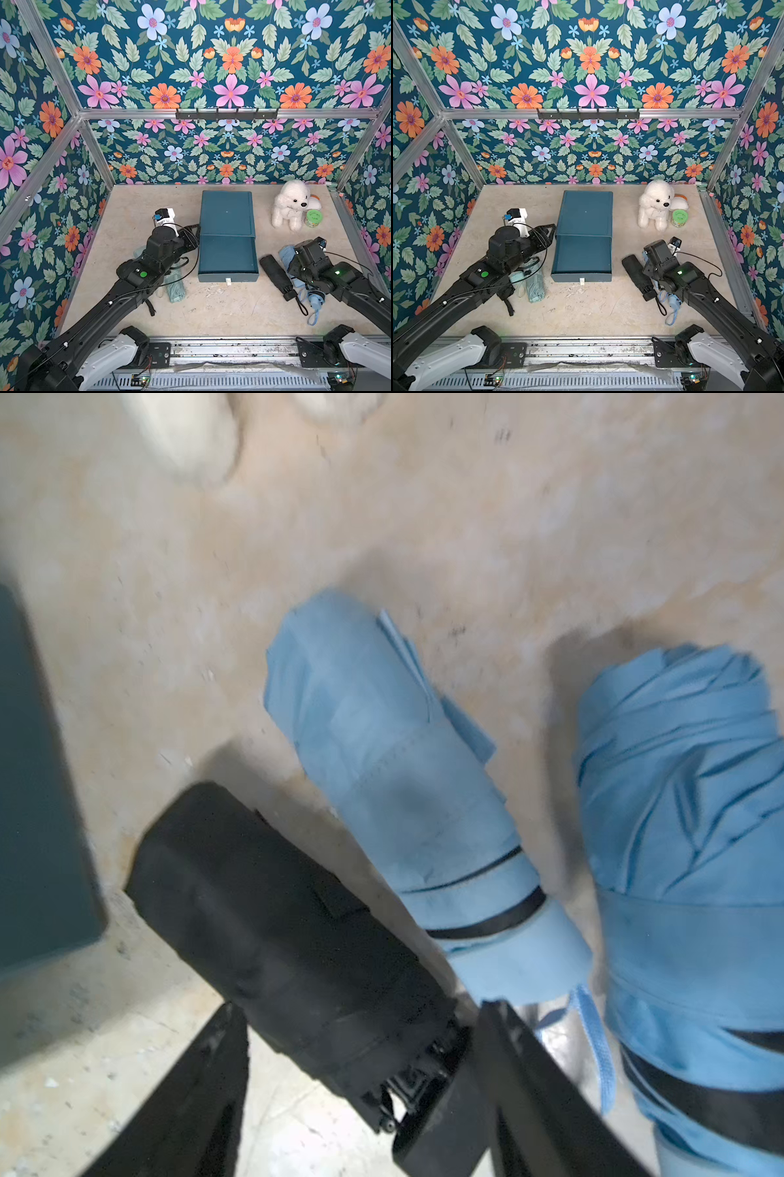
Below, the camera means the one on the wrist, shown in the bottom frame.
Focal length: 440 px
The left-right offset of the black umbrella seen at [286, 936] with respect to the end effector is 0.9 inches left.
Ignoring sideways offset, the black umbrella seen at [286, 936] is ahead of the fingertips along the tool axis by 2.5 inches.
